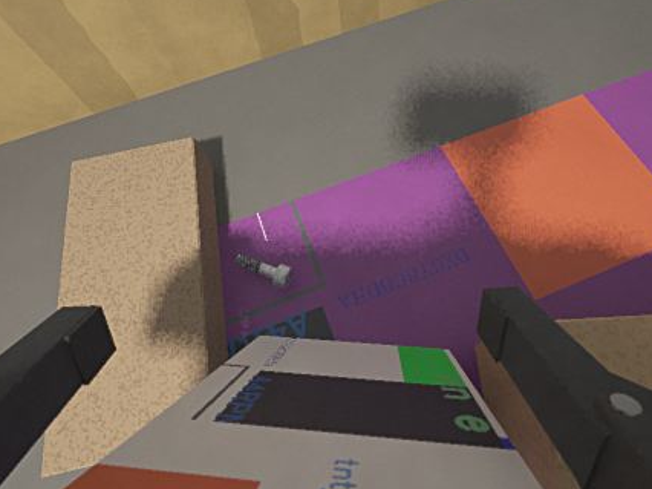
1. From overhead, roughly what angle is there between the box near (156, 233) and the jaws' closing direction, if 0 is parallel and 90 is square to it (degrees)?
Roughly 81 deg
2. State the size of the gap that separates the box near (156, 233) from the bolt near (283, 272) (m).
Roughly 0.010 m
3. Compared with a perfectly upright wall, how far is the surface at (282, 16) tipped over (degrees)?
Roughly 0 deg
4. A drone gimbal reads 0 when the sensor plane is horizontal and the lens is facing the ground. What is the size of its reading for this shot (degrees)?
Roughly 24 deg
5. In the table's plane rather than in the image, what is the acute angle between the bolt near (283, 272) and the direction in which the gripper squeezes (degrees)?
Roughly 25 deg
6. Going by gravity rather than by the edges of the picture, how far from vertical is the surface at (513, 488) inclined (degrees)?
Roughly 23 deg
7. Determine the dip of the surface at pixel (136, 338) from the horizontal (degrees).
Roughly 0 deg
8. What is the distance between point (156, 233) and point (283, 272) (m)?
Roughly 0.061 m
